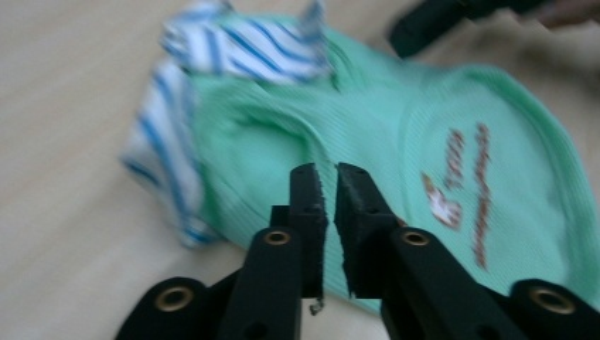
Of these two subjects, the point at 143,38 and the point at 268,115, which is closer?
the point at 268,115

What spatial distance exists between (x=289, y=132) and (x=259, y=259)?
0.354 feet

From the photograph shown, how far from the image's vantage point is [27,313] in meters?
0.125

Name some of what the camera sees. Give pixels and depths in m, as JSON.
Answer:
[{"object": "green cloth", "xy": [439, 142], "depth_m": 0.186}]

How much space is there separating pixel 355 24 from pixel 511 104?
0.123 meters

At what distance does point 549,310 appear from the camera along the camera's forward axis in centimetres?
5.3

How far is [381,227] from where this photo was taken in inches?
2.92

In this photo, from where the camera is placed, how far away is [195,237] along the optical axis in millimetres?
139

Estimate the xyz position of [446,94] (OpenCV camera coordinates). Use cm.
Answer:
(9.7, -5.0, 20.2)

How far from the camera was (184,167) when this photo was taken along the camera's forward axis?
12.8cm

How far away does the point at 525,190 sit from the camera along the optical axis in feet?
0.604

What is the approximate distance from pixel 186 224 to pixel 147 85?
0.322ft

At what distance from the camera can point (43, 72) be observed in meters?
0.176

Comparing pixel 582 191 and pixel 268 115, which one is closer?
pixel 268 115

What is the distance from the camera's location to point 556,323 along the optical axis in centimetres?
5.0

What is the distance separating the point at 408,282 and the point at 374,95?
0.478 ft

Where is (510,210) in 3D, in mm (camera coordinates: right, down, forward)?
(122, 23, 177)

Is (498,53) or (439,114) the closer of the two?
(439,114)
